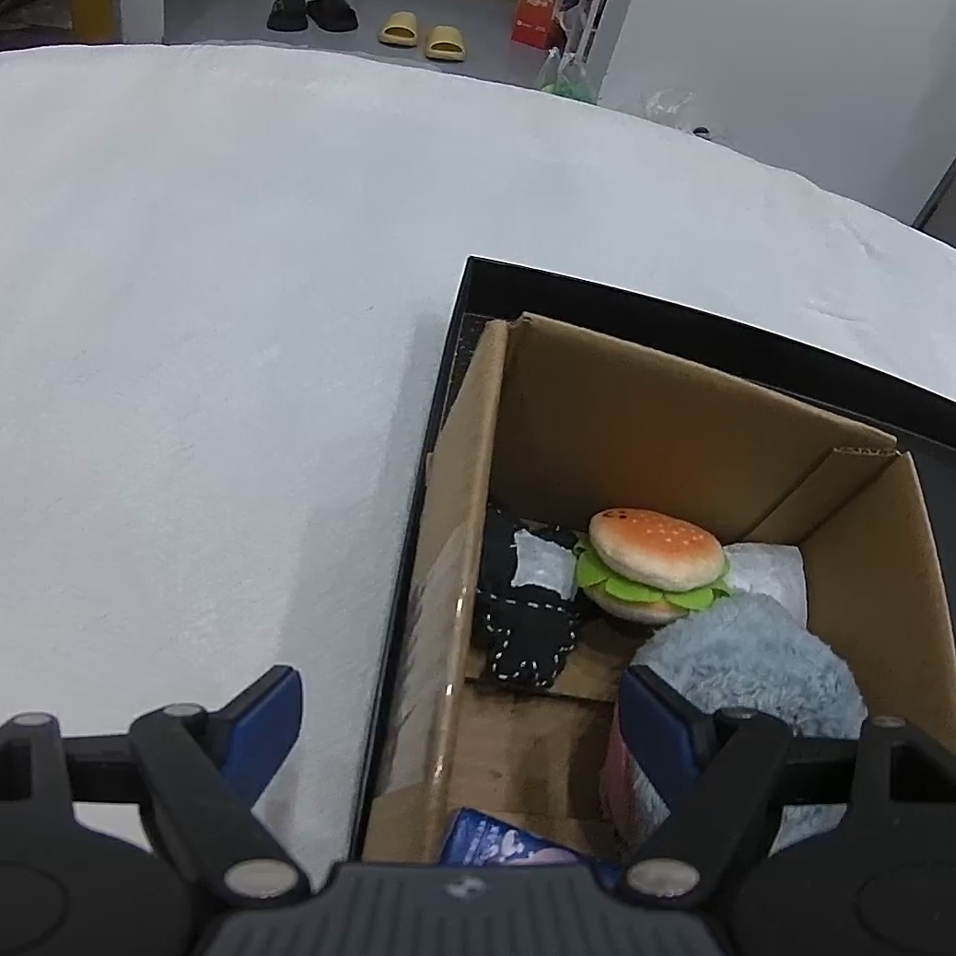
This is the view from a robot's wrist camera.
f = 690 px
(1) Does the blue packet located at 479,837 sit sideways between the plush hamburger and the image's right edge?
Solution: No
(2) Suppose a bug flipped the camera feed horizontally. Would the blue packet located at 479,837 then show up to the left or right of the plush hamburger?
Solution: Right
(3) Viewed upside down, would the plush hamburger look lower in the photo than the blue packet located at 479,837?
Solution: Yes
